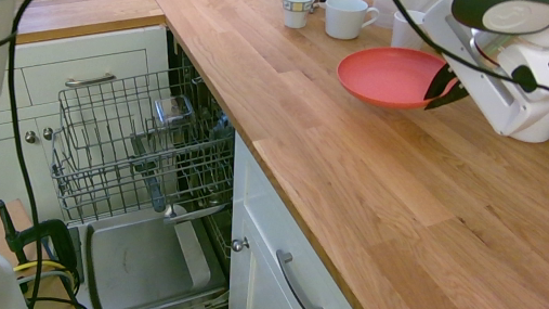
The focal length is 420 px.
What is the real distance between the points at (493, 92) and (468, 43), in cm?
7.1
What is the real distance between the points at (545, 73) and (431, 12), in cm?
17.5
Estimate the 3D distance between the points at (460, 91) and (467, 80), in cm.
2.8
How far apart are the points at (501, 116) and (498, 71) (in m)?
0.058
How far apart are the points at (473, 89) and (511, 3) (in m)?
0.196
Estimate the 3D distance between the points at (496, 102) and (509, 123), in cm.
3.0
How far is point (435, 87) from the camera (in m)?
0.631
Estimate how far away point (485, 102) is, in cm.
54.4
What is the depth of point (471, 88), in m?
0.560
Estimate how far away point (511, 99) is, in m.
0.510
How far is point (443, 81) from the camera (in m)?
0.615
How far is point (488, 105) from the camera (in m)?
0.540
